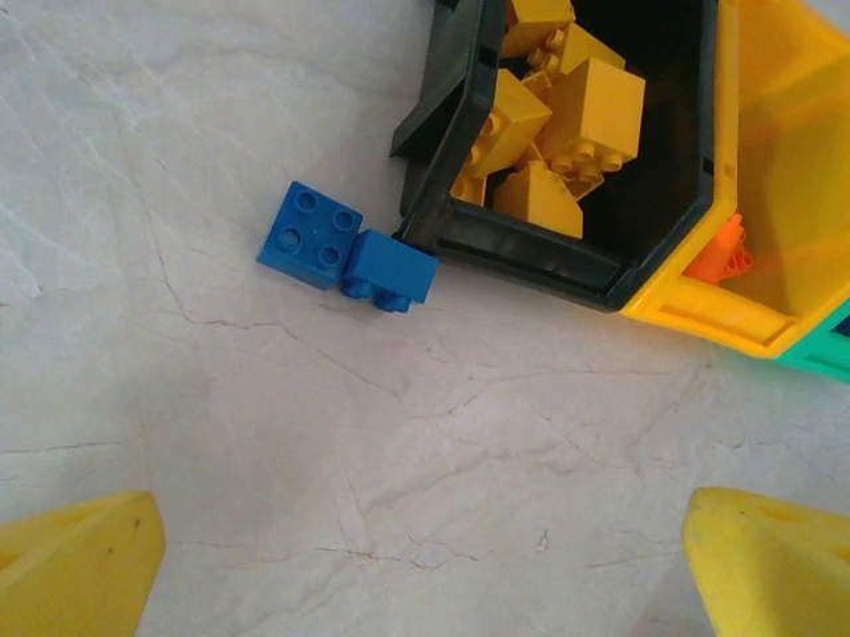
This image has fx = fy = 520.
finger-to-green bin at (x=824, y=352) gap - 33 cm
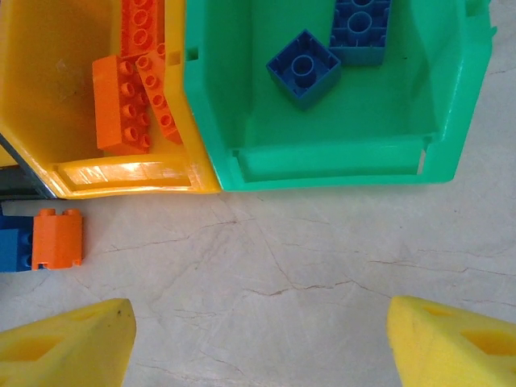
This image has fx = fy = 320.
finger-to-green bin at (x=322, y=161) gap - 9 cm
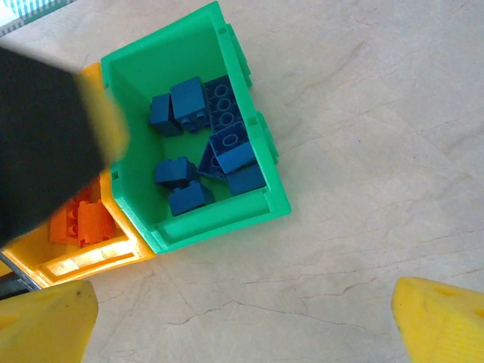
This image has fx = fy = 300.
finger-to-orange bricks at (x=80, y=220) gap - 25 cm
